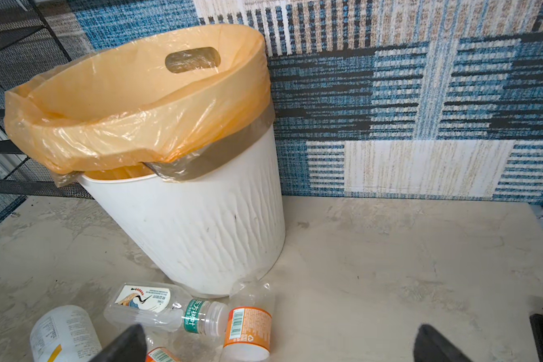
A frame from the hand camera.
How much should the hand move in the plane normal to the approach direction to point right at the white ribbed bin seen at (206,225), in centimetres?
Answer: Go 8.1 cm left and 8.3 cm down.
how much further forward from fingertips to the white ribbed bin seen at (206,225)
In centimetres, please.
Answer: About 19.7 cm along the axis.
